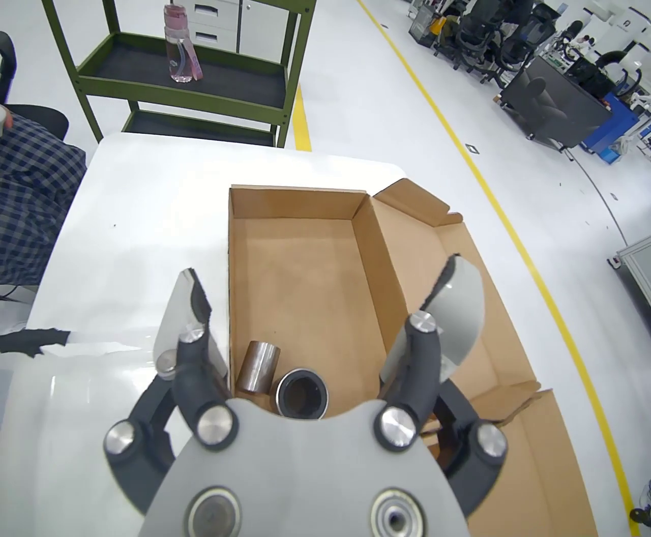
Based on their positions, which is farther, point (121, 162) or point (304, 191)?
point (121, 162)

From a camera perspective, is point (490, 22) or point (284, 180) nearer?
point (284, 180)

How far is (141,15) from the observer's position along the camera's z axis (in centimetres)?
163.0

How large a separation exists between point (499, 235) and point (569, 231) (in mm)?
795

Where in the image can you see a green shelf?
[178, 87]

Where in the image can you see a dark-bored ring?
[302,393]

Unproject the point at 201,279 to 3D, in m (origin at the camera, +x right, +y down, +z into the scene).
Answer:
(-0.158, 0.027, 0.328)

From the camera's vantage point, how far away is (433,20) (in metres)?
2.54

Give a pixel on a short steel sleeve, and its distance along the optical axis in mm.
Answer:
[259,366], 258 mm

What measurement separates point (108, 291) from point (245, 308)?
169 millimetres

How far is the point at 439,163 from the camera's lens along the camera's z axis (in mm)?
1590

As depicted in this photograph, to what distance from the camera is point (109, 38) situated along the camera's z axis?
2.471 ft

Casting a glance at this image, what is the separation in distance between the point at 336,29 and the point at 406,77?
0.92 m

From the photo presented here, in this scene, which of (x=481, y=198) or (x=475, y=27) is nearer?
(x=481, y=198)

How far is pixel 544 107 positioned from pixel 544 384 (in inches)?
94.61

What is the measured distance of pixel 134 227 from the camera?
0.34 metres

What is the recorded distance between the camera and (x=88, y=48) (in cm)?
136.6

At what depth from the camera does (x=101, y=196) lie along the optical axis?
0.35 m

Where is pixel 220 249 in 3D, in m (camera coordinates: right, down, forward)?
(-0.142, -0.015, 0.355)

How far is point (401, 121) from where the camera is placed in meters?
1.74
